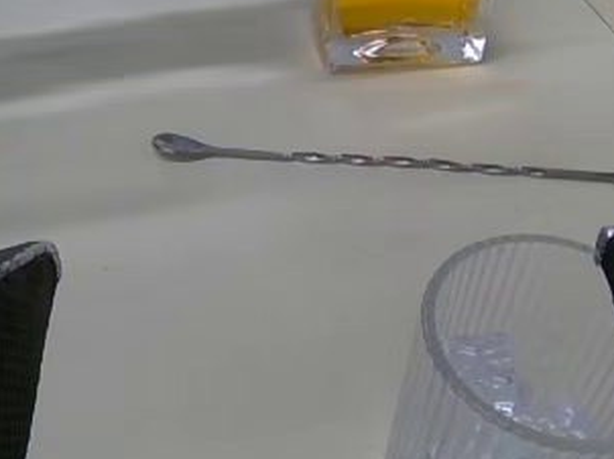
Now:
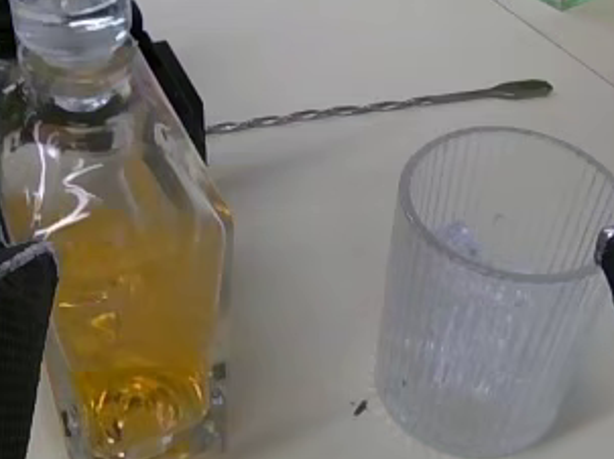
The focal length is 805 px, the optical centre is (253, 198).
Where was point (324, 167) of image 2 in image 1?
[402, 223]
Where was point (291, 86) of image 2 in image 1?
[395, 126]
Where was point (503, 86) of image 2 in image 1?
out of view
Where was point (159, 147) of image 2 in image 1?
moved
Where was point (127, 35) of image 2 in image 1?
moved
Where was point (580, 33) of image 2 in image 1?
out of view
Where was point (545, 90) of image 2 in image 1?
out of view
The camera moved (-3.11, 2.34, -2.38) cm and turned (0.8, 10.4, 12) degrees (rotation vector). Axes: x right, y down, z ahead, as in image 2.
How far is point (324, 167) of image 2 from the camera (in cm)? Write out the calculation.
In image 1: (402, 223)
Lens distortion: small
Corrected for the turn = (402, 223) rotated by (-0.8, -10.4, -12) degrees = (258, 218)
Parallax in x = 258 - 324 = -66 px
Pixels from centre = 258 - 253 = 5 px
Depth = (focal length × move right - pixels from centre × move ahead) / parallax = (805 × (-3.11) - 5 × (-2.38)) / (-66) = (-2503.55 - (-11.9)) / (-66) = -2491.65 / (-66) = 37.8 cm
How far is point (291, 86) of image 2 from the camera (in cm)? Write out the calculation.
In image 1: (395, 126)
Lens distortion: small
Corrected for the turn = (395, 126) rotated by (-0.8, -10.4, -12) degrees = (232, 126)
Parallax in x = 232 - 291 = -59 px
Pixels from centre = 232 - 253 = -21 px
Depth = (focal length × move right - pixels from centre × move ahead) / parallax = (805 × (-3.11) - (-21) × (-2.38)) / (-59) = (-2503.55 - 49.98) / (-59) = -2553.53 / (-59) = 43.3 cm
